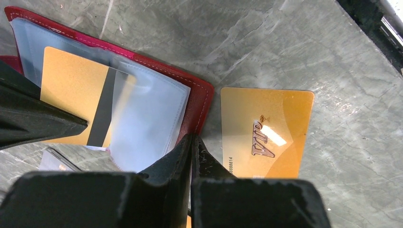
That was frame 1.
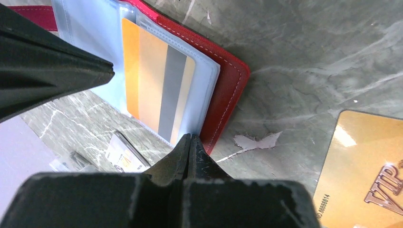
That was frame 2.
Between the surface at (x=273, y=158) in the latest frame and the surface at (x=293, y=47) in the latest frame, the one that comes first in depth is the surface at (x=293, y=47) in the latest frame.
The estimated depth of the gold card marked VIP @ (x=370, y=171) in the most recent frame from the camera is 95 millimetres.
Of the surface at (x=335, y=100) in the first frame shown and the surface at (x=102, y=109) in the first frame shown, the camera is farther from the surface at (x=102, y=109) in the first frame shown.
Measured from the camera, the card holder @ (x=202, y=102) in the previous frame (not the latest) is 136 millimetres away.
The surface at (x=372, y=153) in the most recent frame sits 91 millimetres from the camera.
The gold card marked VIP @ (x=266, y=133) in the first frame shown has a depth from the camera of 135 millimetres.
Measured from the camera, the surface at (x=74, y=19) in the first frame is 138 millimetres away.
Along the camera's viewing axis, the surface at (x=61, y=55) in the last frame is 121 millimetres out.
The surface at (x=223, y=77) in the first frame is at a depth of 126 millimetres.
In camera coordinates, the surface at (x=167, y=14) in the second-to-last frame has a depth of 118 millimetres.
